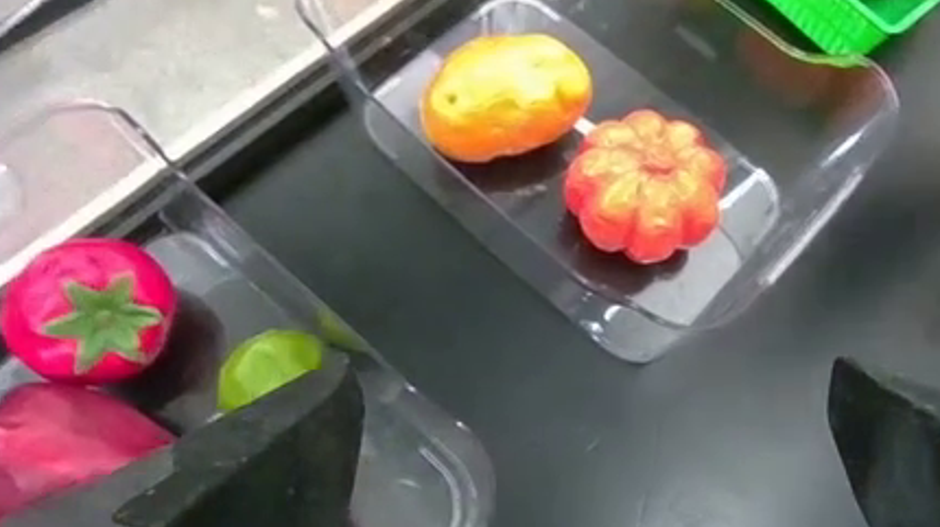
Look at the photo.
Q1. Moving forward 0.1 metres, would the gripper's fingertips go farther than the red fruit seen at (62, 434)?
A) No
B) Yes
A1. A

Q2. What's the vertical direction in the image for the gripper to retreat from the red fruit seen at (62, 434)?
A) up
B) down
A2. A

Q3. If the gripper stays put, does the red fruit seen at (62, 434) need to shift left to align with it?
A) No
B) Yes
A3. A

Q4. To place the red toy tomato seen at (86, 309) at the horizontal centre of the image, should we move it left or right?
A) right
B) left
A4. A

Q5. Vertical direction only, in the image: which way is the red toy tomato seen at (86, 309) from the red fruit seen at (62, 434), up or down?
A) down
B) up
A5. B

